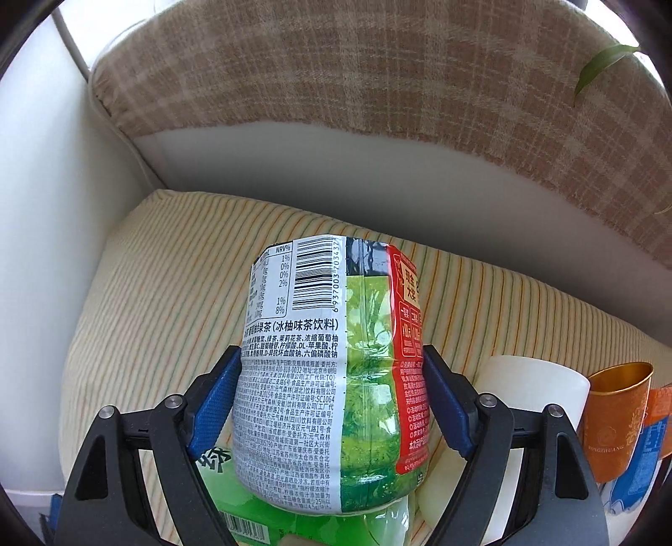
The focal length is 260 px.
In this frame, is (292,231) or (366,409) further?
(292,231)

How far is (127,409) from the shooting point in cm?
15.2

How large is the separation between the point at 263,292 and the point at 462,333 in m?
0.134

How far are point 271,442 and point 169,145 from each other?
31.6cm

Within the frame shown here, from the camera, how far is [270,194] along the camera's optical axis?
263 millimetres

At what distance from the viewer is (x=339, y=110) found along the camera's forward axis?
0.147 metres

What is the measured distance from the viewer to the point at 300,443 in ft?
0.223

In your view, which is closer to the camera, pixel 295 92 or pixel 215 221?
pixel 295 92

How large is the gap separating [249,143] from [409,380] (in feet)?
0.733

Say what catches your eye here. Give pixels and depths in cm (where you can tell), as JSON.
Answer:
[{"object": "striped cushion", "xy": [160, 269], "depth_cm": 20.3}, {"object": "labelled cup", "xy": [336, 370], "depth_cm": 7.8}, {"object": "green cup", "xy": [269, 517]}]

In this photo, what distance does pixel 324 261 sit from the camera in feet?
0.303

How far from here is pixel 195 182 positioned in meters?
0.289

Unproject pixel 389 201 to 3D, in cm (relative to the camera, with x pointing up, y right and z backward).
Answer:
(6.8, 5.1, -21.4)

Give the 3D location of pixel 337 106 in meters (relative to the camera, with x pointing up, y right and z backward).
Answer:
(0.115, 0.004, -0.143)

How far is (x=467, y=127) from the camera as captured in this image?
124mm

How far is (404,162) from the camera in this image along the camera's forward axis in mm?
171

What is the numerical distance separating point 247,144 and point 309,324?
19.7 centimetres

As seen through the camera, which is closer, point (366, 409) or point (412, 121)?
point (366, 409)
